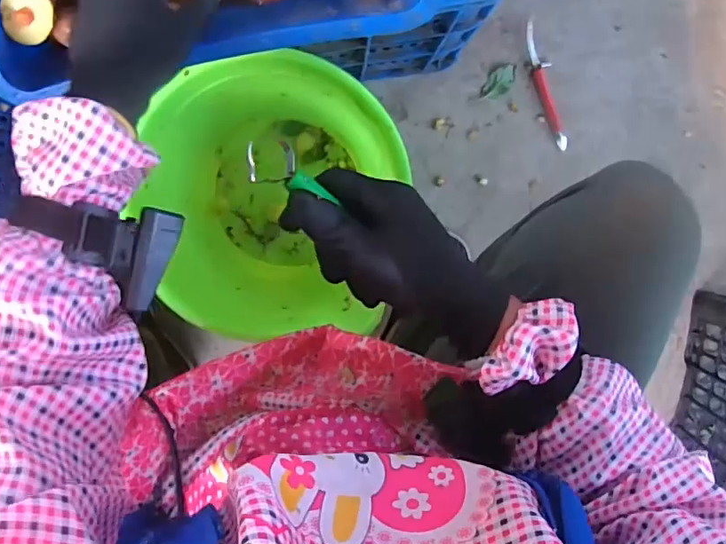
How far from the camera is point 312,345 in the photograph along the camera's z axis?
49.4cm

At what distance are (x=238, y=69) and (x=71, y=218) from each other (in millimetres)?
254

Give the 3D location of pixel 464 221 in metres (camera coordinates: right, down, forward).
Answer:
(0.139, -0.068, 0.731)

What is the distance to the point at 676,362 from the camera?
2.612 feet

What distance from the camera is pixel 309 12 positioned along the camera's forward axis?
38.5 cm

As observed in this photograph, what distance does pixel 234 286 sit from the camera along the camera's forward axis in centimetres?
61.2

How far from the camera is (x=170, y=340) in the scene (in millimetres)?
726

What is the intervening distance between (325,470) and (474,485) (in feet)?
0.28

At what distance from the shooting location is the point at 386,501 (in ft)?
0.94

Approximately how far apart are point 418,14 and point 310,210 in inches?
6.96

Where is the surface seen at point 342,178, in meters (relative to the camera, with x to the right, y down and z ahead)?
(-0.012, -0.058, 0.339)

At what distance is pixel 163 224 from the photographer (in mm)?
342

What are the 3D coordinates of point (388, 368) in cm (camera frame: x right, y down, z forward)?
(2.2, 8.2, 45.9)

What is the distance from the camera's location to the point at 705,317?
72.3cm

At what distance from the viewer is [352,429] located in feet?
1.26

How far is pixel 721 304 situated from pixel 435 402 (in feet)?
1.85
